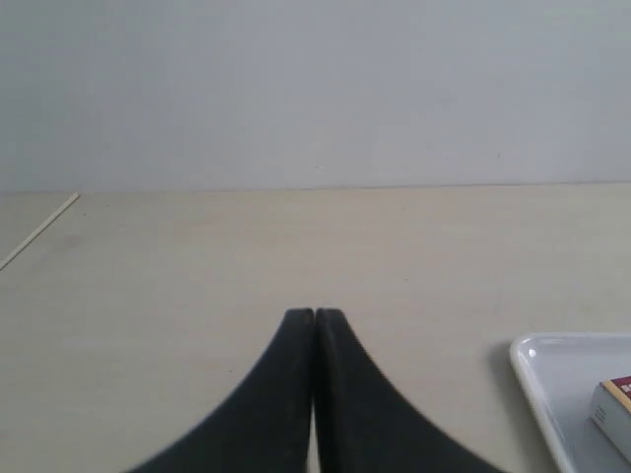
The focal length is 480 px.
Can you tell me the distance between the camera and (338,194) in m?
0.666

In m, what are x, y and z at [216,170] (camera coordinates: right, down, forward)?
(-0.135, -0.061, 0.676)

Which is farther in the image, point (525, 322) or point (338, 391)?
point (525, 322)

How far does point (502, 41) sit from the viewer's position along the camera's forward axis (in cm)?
57.6

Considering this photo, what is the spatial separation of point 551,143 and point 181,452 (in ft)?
2.218

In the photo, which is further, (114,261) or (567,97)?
(567,97)

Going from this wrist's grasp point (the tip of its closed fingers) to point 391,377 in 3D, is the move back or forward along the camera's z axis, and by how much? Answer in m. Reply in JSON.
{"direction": "forward", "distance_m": 0.251}

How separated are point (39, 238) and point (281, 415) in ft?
1.985

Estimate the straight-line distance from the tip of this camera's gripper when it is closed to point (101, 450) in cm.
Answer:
27.9

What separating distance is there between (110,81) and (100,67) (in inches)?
0.77

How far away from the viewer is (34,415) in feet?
1.157

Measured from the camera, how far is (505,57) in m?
0.586

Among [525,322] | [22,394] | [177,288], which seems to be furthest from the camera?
[177,288]

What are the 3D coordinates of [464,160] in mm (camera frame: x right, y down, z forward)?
(204, -74, 656)

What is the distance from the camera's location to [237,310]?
1.476 feet

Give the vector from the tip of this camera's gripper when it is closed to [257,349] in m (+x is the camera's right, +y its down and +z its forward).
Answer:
(-0.048, 0.080, 0.283)

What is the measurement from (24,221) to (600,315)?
0.656 metres

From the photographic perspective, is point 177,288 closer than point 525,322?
No

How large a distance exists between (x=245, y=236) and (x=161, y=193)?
18.7 centimetres

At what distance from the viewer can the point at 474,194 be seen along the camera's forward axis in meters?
0.647

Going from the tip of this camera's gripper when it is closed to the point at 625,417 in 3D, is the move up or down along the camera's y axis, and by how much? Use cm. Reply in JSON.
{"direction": "down", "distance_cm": 8.9}

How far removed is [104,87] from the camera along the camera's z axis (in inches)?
24.42

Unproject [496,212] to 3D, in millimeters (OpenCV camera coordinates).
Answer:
(226, -3, 603)

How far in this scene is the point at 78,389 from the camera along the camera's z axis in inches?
14.68

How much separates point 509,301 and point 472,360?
91 mm

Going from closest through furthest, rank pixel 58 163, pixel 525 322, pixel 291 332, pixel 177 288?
pixel 291 332
pixel 525 322
pixel 177 288
pixel 58 163

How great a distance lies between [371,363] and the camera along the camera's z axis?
91 mm
